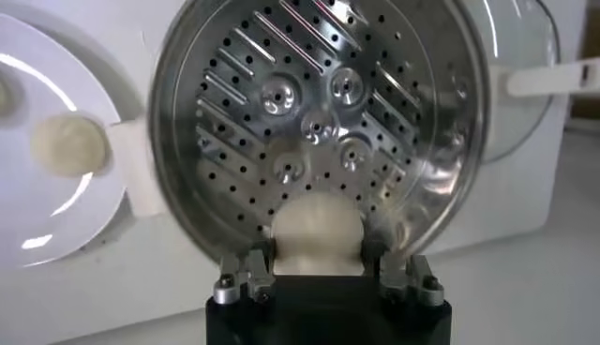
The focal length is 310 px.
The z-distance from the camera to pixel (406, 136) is 0.35 meters.
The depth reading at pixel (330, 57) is 0.31 meters.
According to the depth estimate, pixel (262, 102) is 0.30 meters from the camera.
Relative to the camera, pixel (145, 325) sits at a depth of 0.50 meters.
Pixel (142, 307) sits 0.49 meters from the camera.
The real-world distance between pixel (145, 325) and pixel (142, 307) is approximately 0.03 meters.
